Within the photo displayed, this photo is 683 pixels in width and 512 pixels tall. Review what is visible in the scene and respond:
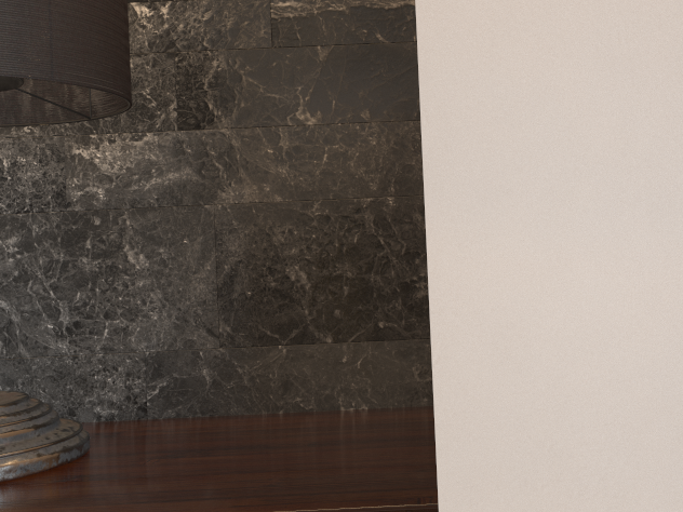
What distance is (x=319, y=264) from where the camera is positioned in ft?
6.13

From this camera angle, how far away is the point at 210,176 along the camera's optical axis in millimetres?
1890

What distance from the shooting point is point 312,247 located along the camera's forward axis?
1.87 metres

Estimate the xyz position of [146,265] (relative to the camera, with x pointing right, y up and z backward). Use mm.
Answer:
(-374, -17, -1907)

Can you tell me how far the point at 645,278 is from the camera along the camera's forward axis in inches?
34.5

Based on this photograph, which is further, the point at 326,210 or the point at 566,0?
the point at 326,210

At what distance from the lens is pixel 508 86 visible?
2.88 feet

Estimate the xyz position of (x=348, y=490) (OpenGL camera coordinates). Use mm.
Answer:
(10, -306, -1256)

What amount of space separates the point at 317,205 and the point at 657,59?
106cm

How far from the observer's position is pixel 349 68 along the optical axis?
186 centimetres

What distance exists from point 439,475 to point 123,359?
1.15m

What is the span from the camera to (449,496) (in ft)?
2.90

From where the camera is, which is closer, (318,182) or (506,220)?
(506,220)

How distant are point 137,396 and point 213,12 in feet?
2.50

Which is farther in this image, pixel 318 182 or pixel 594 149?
pixel 318 182

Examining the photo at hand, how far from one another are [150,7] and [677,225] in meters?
1.31

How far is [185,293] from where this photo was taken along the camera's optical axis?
74.8 inches

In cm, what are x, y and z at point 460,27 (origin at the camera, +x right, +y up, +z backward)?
(11, 21, -88)

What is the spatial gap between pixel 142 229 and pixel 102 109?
0.80ft

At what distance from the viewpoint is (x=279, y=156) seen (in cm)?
188

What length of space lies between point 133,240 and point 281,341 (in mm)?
348
